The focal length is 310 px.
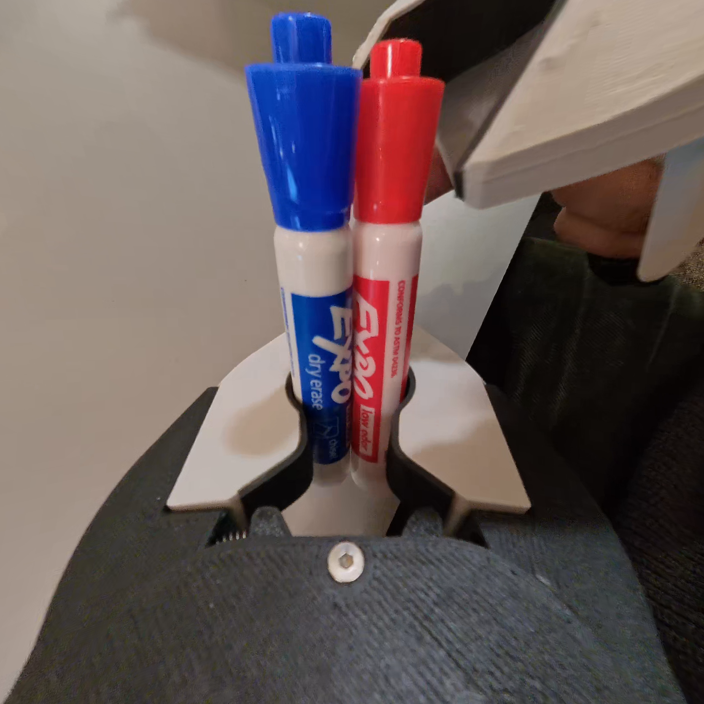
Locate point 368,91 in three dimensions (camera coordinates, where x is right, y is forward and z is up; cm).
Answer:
(0.3, 5.4, 4.6)

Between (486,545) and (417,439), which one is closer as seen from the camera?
(486,545)

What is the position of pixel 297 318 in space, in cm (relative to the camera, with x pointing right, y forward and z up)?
(-1.3, 7.3, 0.8)

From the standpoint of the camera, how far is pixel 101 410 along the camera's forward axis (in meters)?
0.182

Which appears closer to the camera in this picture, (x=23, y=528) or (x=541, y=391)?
(x=23, y=528)

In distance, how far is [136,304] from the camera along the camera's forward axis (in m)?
0.196

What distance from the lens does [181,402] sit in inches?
7.16

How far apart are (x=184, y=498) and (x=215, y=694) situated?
0.109ft

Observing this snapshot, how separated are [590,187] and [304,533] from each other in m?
0.201

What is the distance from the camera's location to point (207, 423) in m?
0.081

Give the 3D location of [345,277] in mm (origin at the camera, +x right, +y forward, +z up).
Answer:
(-1, 69, 17)

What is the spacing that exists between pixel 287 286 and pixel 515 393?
0.717 ft

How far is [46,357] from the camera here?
18.9 cm

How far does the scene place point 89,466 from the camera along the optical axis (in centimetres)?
17.5

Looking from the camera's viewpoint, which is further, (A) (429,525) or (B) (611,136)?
(A) (429,525)

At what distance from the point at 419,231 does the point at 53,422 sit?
0.760 feet

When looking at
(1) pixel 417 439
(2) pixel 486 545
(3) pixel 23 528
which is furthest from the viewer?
(3) pixel 23 528

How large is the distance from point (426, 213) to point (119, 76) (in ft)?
0.847

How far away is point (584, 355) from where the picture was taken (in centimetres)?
22.9

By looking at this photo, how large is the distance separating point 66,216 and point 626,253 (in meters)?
0.325

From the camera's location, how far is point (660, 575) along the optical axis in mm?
151

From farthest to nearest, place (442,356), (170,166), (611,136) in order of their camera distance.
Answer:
(170,166)
(442,356)
(611,136)

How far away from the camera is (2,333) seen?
193 millimetres
